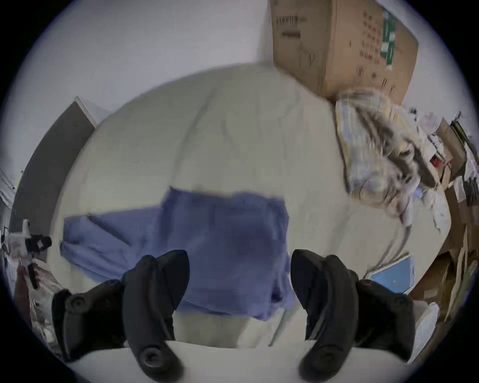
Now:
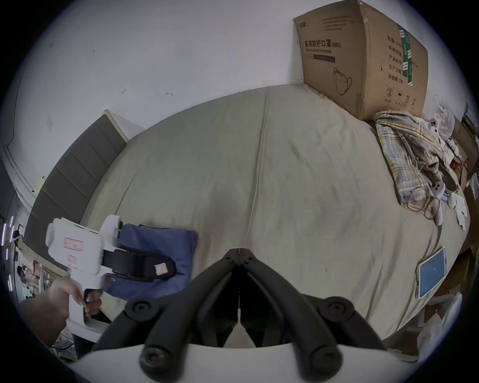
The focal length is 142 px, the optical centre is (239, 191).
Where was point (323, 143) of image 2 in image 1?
[260, 120]
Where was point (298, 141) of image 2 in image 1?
[233, 118]
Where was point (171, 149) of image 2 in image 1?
[123, 134]
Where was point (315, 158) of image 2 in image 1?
[244, 136]
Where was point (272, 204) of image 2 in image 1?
[183, 185]
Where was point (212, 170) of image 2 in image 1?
[147, 153]
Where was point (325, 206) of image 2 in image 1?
[238, 189]
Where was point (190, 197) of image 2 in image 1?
[125, 180]
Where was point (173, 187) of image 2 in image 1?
[116, 171]
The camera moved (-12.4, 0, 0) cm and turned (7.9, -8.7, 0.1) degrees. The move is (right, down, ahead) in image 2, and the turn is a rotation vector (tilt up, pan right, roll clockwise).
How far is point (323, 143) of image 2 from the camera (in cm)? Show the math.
Same point in image 1: (260, 120)
Lens distortion: too large to triangulate
Estimated depth ≈ 32.1 cm
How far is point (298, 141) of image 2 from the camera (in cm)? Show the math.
Same point in image 1: (233, 118)
Lens distortion: too large to triangulate
Estimated depth ≈ 34.8 cm
